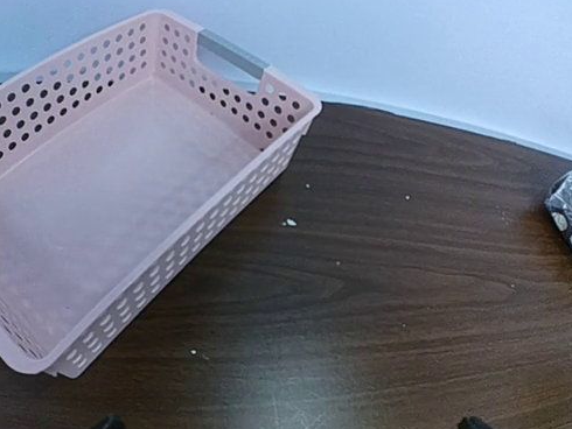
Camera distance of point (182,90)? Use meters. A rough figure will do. 0.40 meters.
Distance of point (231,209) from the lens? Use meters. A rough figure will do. 0.31 meters.
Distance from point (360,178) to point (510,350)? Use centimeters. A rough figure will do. 23 centimeters.
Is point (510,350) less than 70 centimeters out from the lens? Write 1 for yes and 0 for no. 1
